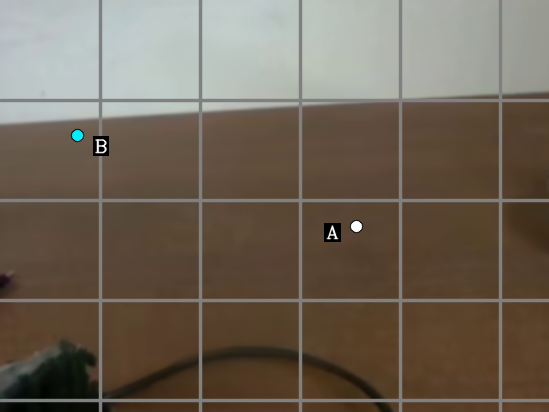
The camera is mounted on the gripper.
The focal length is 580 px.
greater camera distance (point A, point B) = point B
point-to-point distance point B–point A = 13.8 in
